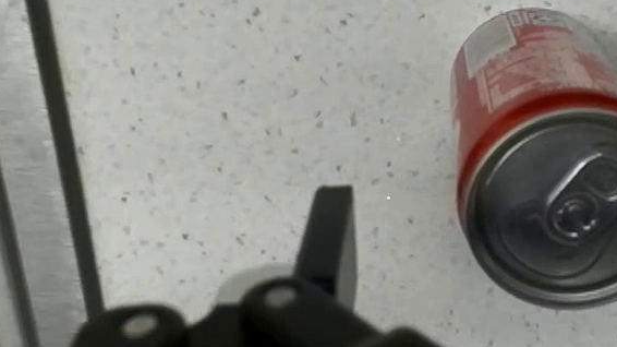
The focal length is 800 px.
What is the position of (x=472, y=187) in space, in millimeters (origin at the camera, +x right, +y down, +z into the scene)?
(42, 4, 202)

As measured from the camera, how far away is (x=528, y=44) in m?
0.234

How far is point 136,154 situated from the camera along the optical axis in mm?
321

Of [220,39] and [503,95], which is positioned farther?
[220,39]

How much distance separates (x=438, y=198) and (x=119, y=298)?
0.140 meters

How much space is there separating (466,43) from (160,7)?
0.111m

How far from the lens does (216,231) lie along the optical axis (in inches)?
12.99

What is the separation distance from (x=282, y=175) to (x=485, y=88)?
0.112 metres

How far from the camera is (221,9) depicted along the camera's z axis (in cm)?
29.3

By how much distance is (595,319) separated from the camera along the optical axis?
32.3cm

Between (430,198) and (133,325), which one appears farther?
(430,198)

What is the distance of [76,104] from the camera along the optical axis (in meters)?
0.316

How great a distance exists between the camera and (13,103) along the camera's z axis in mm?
314

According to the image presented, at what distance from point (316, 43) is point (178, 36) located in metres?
0.051

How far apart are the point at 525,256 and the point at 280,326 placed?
0.366 ft

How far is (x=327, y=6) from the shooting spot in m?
0.287

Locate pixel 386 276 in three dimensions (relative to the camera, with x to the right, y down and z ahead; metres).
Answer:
(0.032, 0.042, 0.328)

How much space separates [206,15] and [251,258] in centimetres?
10.0

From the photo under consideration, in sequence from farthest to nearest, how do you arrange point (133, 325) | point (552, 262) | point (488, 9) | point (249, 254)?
point (249, 254), point (488, 9), point (552, 262), point (133, 325)

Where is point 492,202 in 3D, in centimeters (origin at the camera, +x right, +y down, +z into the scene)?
(4.7, 0.7, 20.1)

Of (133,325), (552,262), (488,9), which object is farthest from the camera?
(488,9)

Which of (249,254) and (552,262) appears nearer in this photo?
(552,262)

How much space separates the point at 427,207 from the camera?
31.3 cm
